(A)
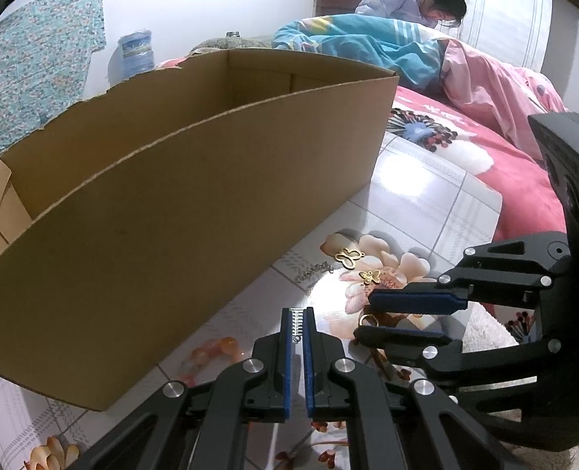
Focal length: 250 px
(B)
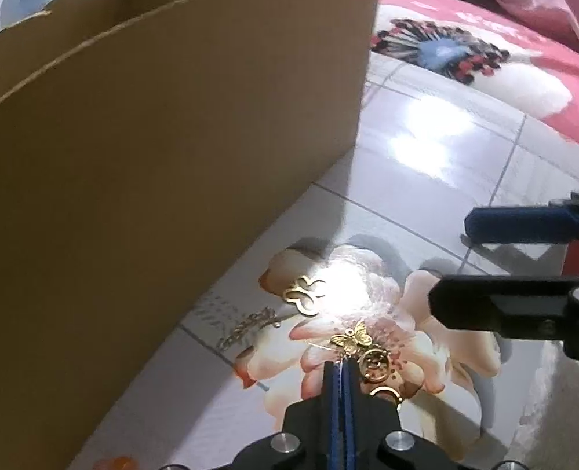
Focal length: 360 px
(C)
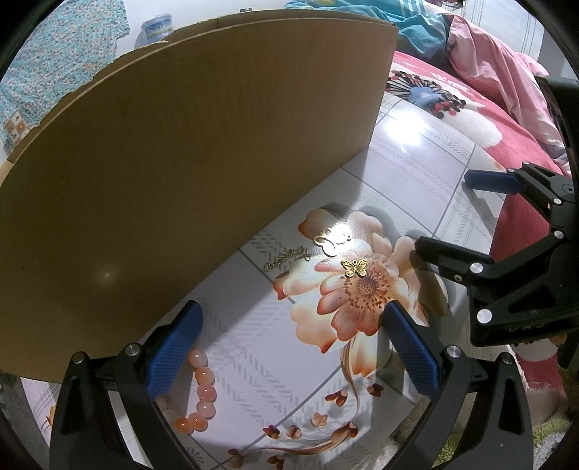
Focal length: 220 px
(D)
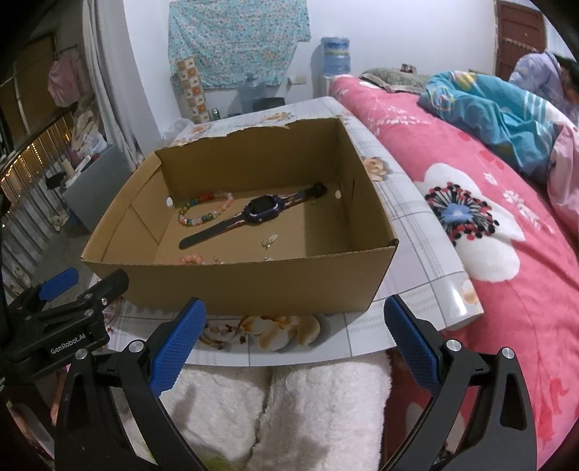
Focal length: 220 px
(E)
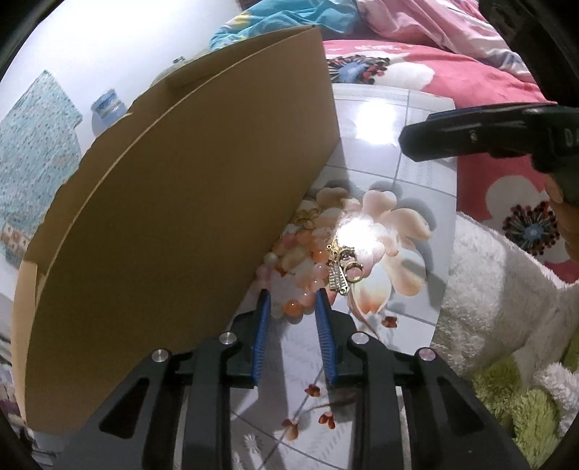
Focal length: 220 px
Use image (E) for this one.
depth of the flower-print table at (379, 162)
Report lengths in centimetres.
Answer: 16.5 centimetres
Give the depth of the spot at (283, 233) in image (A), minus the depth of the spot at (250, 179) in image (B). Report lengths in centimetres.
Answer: 2.1 centimetres
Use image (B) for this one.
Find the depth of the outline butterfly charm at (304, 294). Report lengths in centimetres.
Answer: 14.5 centimetres
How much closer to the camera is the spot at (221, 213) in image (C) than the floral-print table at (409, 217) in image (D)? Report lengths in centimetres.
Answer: 16.9 centimetres
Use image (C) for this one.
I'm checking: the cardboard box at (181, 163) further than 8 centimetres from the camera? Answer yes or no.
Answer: no
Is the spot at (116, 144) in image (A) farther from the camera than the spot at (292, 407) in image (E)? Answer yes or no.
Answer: yes
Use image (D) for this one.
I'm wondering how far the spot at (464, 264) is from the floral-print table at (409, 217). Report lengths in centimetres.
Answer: 9.4 centimetres
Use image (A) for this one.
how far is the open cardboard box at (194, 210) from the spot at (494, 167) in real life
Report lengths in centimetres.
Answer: 36.3 centimetres
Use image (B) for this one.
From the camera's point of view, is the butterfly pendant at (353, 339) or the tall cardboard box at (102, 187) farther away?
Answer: the butterfly pendant
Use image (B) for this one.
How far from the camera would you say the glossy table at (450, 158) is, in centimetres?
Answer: 19.1 centimetres
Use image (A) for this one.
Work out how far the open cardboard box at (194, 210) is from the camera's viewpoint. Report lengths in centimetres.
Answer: 8.5 centimetres
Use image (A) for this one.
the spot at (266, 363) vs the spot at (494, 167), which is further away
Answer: the spot at (494, 167)
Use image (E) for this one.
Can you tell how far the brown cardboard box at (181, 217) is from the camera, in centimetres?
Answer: 8.4 centimetres
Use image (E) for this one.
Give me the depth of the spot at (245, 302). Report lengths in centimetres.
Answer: 13.8 centimetres
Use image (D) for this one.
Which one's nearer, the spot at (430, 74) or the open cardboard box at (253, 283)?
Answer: the open cardboard box at (253, 283)
